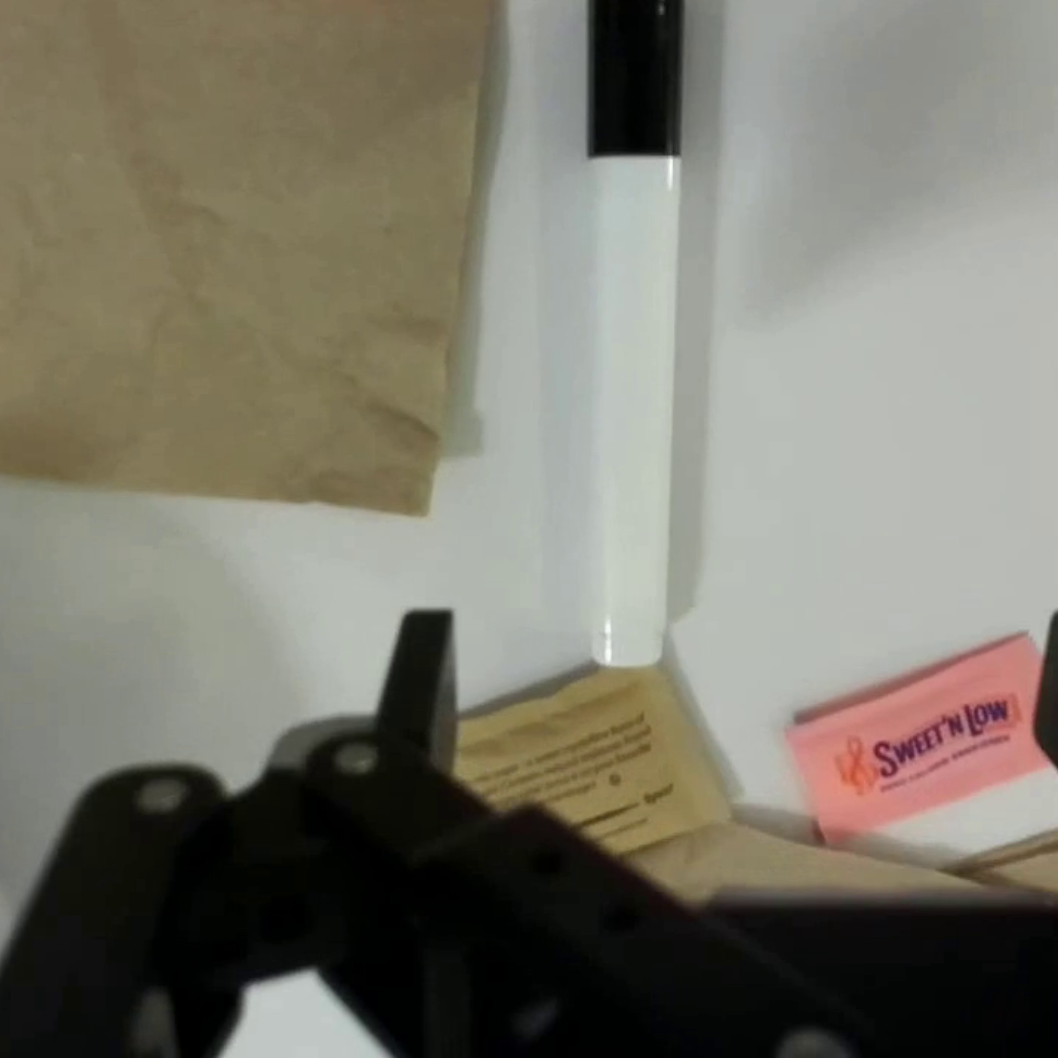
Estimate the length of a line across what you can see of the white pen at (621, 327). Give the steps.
True size ≈ 1.7 cm
Endpoints: (593, 327), (674, 329)
Apparent size = √((674 - 593)² + (329 - 327)²) = 81 px
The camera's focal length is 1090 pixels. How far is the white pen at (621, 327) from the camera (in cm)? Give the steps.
Distance from the camera = focal length · true size / apparent size = 1090 · 1.7 / 81 = 22.9 cm
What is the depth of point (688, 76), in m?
0.222
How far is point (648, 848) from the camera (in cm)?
26.1
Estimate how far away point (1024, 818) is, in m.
0.273
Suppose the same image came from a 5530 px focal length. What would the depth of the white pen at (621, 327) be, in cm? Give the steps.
Distance from the camera = focal length · true size / apparent size = 5530 · 1.7 / 81 = 116.1 cm
